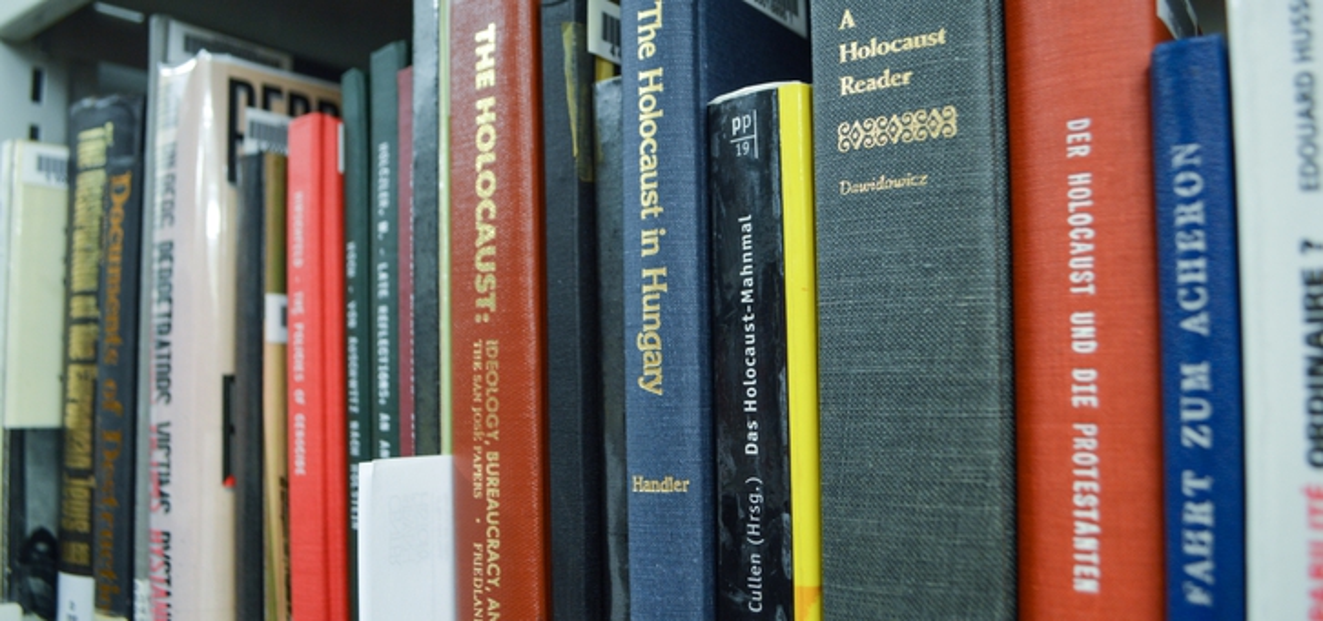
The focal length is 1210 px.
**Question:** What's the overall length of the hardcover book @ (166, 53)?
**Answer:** around 10.0 inches

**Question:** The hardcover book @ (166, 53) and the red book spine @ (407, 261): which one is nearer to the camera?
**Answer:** the red book spine

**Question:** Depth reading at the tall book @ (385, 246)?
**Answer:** around 17.4 inches

